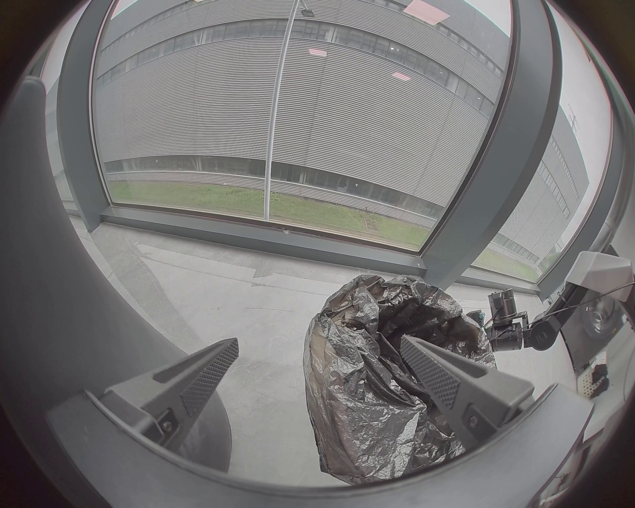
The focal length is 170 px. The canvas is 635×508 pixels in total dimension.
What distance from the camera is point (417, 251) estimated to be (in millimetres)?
587

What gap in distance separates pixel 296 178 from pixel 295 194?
0.05 m

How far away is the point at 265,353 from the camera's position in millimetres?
316

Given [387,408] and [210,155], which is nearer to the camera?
[387,408]

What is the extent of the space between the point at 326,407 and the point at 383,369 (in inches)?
2.30

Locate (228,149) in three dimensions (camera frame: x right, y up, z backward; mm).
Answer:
(-246, 291, -392)

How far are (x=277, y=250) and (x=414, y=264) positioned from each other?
460 millimetres

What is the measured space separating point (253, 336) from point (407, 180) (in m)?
0.56

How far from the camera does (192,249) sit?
0.46 m

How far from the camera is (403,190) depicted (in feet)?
1.50

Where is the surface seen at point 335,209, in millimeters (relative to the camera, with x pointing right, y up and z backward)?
(52, 140, -516)

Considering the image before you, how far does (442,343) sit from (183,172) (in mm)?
754

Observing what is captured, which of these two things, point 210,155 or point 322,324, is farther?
point 210,155

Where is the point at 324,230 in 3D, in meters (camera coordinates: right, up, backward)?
(0.021, 0.080, -0.555)

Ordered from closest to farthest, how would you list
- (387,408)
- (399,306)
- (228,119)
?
(387,408) < (399,306) < (228,119)

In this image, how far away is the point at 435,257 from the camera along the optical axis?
51.7 centimetres

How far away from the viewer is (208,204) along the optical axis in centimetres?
50.0

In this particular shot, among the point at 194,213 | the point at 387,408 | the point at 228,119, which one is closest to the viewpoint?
the point at 387,408

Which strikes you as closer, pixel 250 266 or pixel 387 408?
pixel 387 408

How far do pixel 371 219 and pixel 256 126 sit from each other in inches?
16.83

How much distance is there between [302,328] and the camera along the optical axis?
0.37 m

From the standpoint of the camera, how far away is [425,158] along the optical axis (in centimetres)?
39.0

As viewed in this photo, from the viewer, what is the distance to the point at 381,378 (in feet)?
0.41
